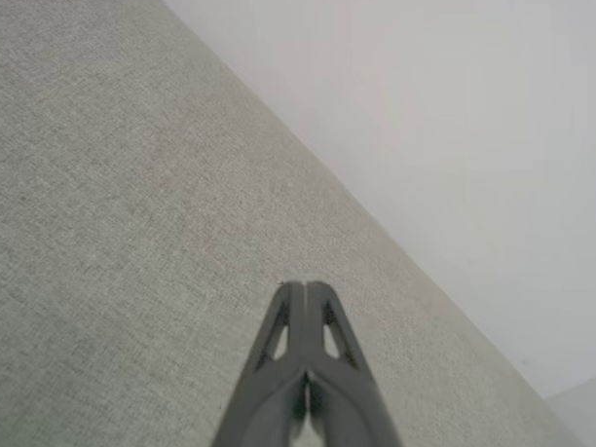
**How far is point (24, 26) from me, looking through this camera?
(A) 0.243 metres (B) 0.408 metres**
(A) 0.243 metres

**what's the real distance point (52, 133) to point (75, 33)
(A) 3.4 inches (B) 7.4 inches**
(A) 3.4 inches

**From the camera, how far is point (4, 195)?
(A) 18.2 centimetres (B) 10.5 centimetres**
(A) 18.2 centimetres

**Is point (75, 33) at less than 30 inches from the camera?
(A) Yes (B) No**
(A) Yes

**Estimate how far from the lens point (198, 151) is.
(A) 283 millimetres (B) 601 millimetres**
(A) 283 millimetres

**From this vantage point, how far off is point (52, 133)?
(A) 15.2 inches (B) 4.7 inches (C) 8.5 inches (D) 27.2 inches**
(C) 8.5 inches

